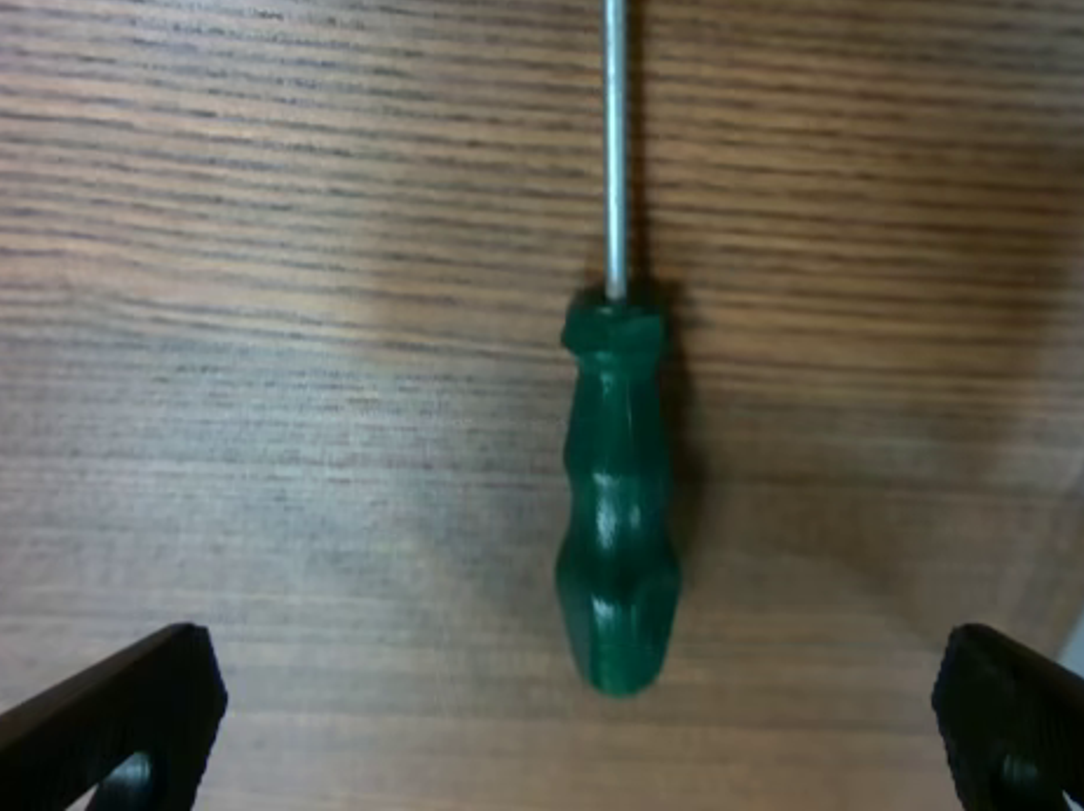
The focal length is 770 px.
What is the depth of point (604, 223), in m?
0.111
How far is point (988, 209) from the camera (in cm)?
10.8
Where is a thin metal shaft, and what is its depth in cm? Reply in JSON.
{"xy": [618, 186], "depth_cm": 10.4}
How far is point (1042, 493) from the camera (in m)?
0.131
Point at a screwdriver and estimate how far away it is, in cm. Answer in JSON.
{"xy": [618, 577], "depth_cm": 12.0}
